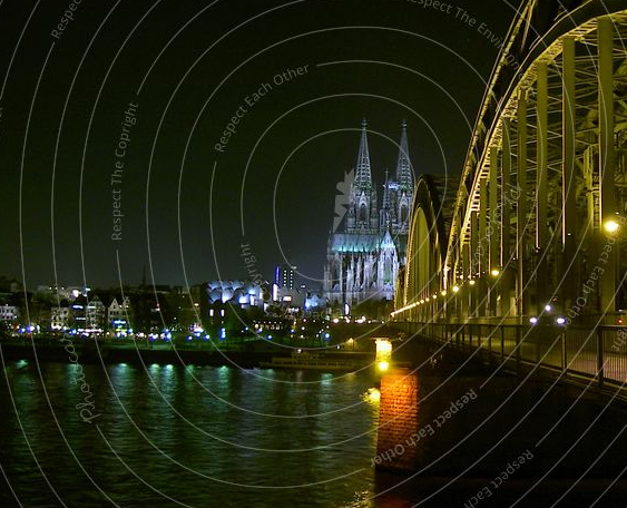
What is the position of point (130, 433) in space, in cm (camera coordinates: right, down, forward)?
(-625, 615, 3860)

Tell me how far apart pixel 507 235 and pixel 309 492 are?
77.8 ft

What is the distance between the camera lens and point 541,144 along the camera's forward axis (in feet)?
122

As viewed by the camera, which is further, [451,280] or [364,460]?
[451,280]

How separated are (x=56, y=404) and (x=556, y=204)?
3373cm

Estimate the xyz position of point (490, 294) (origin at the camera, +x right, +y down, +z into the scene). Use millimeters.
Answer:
(7756, 1781, 48821)

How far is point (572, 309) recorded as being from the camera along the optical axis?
28955 millimetres

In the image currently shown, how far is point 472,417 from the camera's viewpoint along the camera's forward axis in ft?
74.7

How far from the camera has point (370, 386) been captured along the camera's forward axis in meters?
71.6

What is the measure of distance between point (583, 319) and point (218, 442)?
14.4 meters

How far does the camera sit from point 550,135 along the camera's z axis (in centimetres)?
5810

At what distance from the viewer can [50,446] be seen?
34.7 meters

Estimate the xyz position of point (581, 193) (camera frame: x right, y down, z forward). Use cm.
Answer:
(1377, -311, 5697)

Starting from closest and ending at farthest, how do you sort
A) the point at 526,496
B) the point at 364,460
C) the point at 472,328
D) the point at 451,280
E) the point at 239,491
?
1. the point at 526,496
2. the point at 239,491
3. the point at 364,460
4. the point at 472,328
5. the point at 451,280

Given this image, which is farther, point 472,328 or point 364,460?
point 472,328

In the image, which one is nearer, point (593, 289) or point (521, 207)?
point (593, 289)

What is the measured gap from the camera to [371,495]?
79.0 ft

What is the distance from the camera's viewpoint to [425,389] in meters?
24.1

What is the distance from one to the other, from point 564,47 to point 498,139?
1723 centimetres

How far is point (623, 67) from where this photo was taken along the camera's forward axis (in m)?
41.3

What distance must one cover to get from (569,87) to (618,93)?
12812mm

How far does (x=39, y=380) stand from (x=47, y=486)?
5469cm

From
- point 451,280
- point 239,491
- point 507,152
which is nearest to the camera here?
point 239,491
